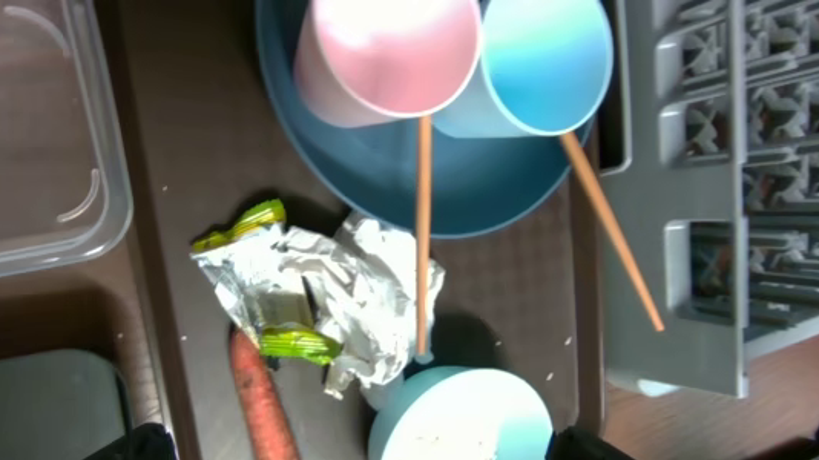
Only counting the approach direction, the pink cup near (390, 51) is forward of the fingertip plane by 7in.
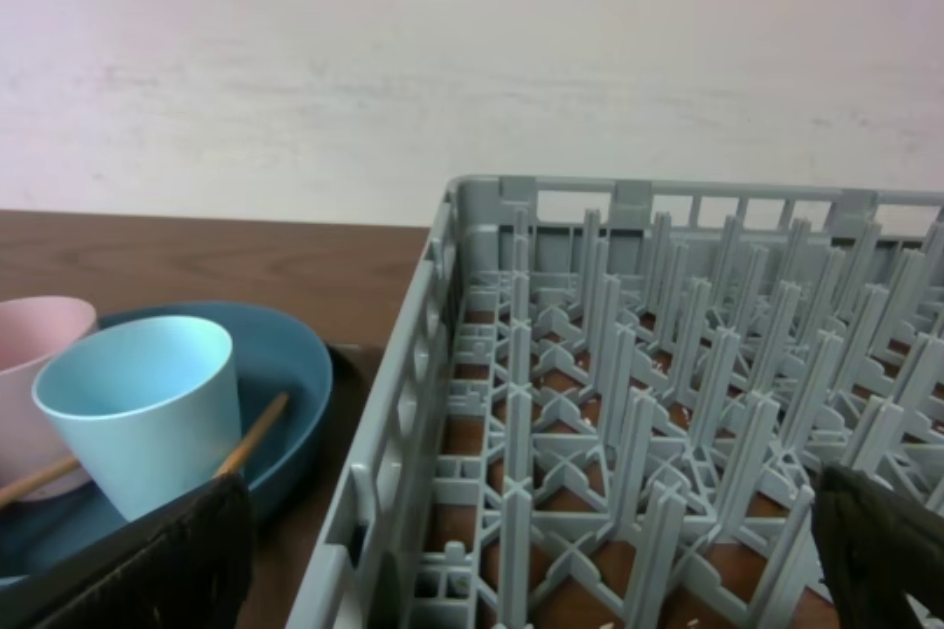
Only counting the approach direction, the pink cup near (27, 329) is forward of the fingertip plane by 7in.
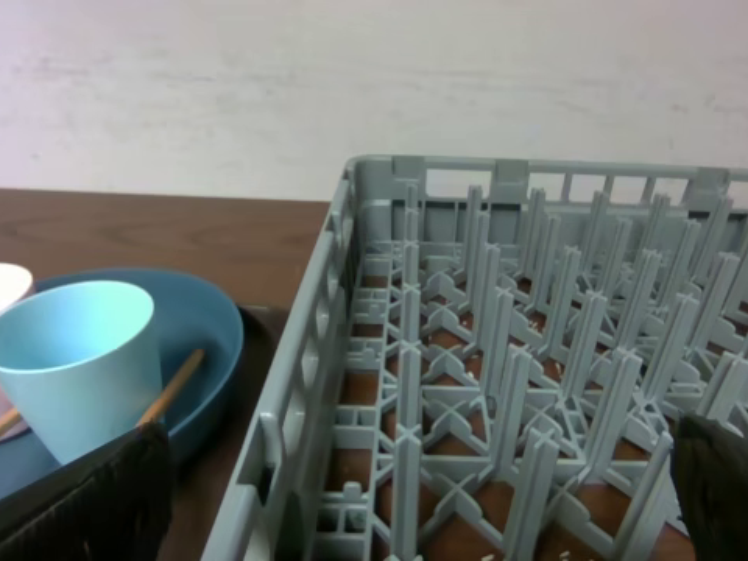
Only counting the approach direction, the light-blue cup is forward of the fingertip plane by 7in.
